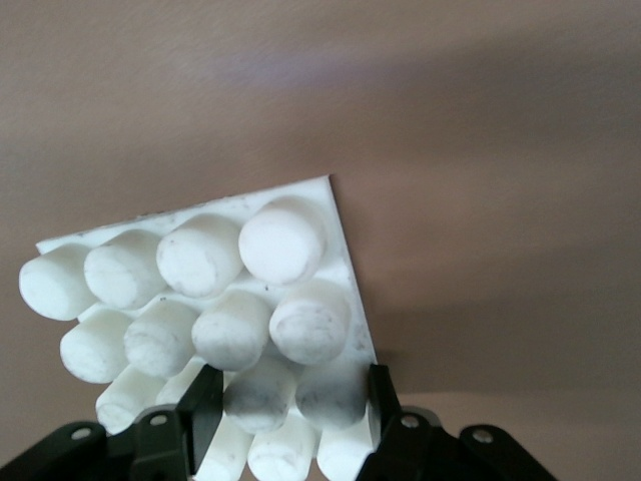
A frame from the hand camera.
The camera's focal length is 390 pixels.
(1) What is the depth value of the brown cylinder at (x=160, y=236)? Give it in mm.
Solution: not found
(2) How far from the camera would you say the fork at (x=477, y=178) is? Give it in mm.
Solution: not in view
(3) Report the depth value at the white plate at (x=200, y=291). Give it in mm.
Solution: around 133 mm
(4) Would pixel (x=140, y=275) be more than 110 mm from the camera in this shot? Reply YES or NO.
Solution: YES
